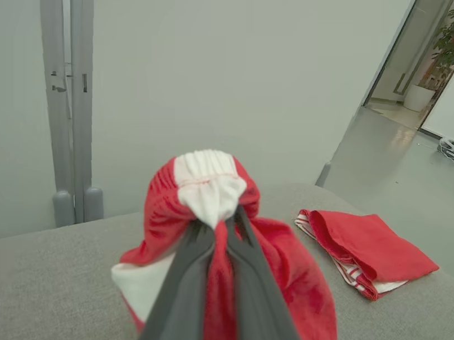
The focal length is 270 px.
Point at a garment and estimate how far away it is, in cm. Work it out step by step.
Pixel: (380, 260)
Opposite edges: (314, 210), (404, 283)
Span in pixels = √((404 - 314)² + (283 - 210)²) = 116 px
Actual span ≈ 16.9 cm
Distance = focal length · actual span / span in pixels = 270 · 16.9 / 116 = 39.3 cm
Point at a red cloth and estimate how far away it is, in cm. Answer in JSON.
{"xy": [167, 215], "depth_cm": 9.4}
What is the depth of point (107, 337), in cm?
24.9
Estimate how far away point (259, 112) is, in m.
0.800
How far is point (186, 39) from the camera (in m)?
0.575
